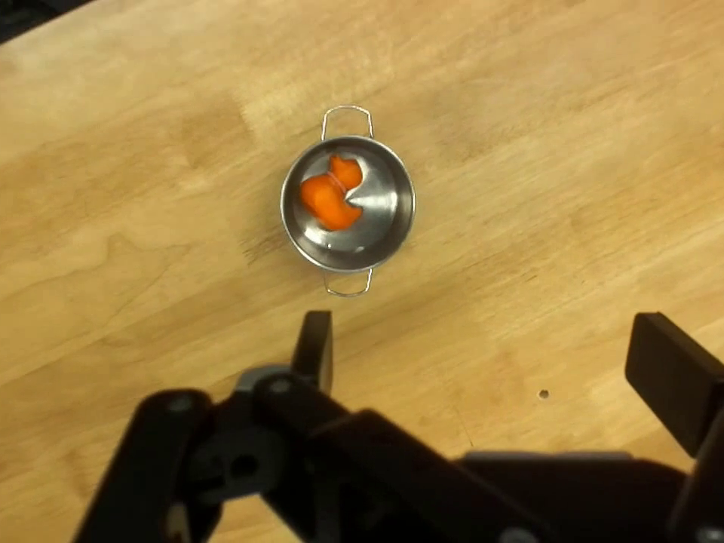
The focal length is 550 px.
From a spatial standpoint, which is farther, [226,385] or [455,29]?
[226,385]

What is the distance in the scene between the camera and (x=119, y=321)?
0.46m

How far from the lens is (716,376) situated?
12.2 centimetres

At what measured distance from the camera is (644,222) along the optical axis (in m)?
0.47

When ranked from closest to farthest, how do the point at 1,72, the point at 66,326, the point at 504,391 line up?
1. the point at 1,72
2. the point at 66,326
3. the point at 504,391

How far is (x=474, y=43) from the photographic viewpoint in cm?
43.4

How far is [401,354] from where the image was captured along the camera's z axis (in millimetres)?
484

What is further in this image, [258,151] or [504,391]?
[504,391]

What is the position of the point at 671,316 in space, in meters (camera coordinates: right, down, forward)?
(0.281, 0.041, 0.495)

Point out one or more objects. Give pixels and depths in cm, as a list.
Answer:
- duck [329,204]: 42.6 cm
- pot [386,215]: 44.9 cm

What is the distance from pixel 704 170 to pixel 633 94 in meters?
0.09

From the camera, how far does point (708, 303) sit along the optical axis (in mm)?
495

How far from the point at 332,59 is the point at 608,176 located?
0.25 m

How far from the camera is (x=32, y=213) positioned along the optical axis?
438 millimetres

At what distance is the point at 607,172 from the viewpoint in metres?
0.46

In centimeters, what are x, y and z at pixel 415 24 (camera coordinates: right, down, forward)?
(4.2, -19.1, 42.8)

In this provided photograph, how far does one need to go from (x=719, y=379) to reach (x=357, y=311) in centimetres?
36.2

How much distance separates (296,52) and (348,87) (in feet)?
0.15
